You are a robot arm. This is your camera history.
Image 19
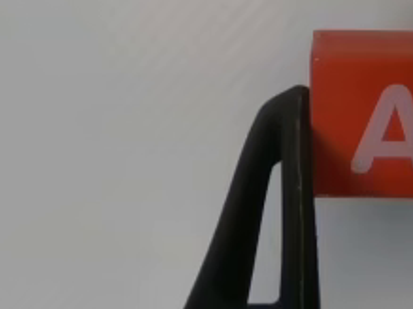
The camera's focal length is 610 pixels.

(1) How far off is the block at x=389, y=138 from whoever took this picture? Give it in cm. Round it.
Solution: approximately 11 cm
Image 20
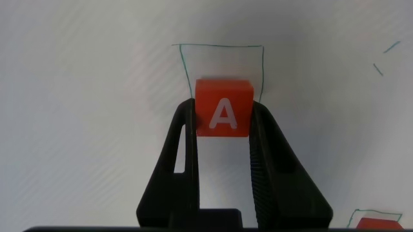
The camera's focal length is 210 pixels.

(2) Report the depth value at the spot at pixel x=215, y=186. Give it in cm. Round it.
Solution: approximately 16 cm
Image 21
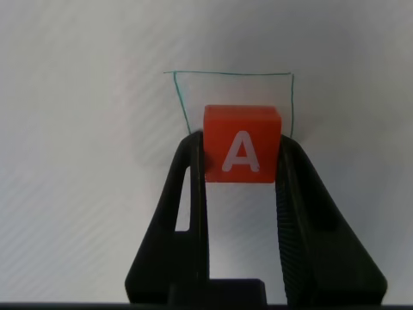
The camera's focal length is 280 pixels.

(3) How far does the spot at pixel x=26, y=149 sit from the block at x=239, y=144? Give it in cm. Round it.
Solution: approximately 10 cm
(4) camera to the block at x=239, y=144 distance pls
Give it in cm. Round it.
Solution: approximately 11 cm
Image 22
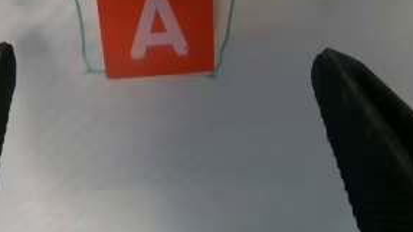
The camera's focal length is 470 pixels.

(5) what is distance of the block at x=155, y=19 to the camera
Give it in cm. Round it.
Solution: approximately 12 cm
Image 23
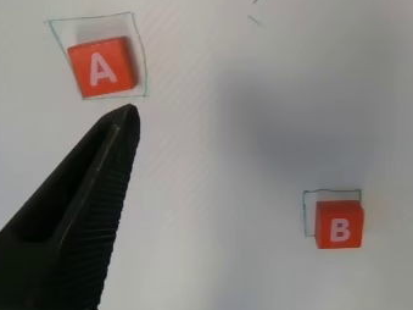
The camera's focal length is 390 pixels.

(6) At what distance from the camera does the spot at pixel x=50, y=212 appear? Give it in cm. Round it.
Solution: approximately 9 cm
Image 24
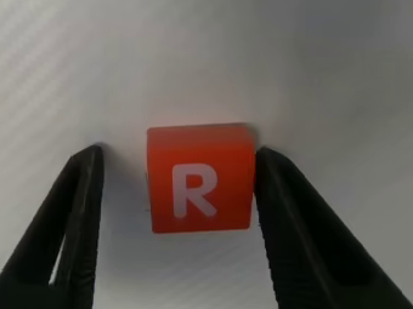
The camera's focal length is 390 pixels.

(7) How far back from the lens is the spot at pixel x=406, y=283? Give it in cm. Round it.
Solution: approximately 16 cm
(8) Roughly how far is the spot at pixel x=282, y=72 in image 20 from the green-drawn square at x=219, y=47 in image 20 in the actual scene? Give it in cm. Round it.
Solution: approximately 4 cm
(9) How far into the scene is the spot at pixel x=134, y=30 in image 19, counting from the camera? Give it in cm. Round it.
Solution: approximately 21 cm
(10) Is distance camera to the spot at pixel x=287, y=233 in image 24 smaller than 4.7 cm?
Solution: nope
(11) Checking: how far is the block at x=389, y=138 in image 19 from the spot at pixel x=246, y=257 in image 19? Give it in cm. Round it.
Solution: approximately 4 cm
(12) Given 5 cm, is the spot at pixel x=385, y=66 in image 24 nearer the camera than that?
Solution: nope
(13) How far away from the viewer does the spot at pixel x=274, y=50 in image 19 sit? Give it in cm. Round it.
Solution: approximately 20 cm
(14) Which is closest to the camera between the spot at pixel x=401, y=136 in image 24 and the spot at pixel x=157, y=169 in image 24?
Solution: the spot at pixel x=157, y=169 in image 24
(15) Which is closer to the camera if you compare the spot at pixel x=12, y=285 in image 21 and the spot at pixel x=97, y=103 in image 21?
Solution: the spot at pixel x=97, y=103 in image 21
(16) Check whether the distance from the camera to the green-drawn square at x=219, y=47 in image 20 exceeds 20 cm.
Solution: nope
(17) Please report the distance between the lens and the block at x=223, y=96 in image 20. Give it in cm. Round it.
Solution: approximately 11 cm
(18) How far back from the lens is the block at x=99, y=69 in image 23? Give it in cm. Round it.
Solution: approximately 23 cm
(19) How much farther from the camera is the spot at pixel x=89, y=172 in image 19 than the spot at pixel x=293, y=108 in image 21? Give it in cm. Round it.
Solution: 12 cm
